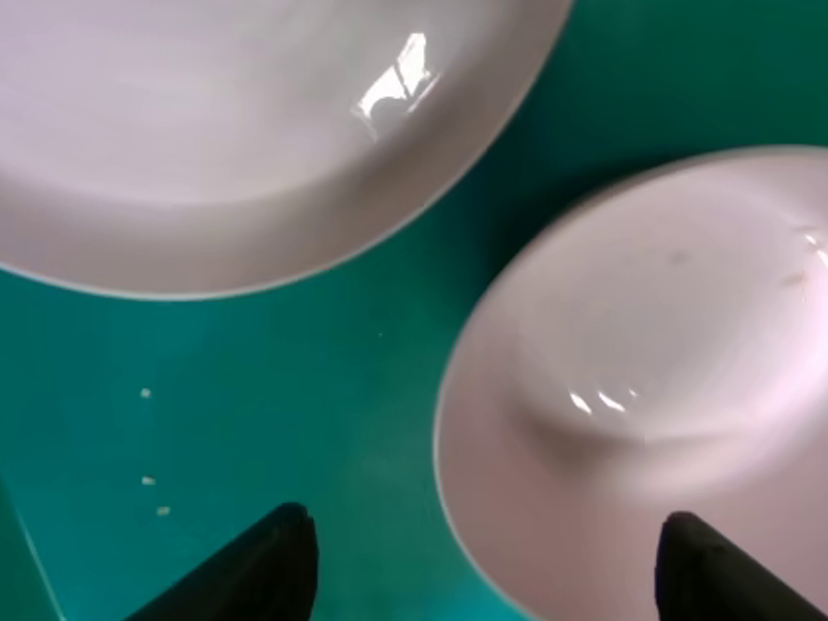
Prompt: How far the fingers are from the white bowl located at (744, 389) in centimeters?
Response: 10.7 cm

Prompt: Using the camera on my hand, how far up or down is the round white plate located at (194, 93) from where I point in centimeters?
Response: up: 5.3 cm

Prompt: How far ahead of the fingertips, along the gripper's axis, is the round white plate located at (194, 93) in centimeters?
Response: 8.2 cm

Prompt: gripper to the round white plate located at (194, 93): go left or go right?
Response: left

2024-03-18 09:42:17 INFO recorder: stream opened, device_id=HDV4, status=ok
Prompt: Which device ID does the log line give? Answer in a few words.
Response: HDV4

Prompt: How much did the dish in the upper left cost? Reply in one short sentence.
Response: I can't tell its price from the photo.

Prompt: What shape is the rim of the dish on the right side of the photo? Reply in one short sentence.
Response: The rim is rounded.

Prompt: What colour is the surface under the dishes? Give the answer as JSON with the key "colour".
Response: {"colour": "green"}

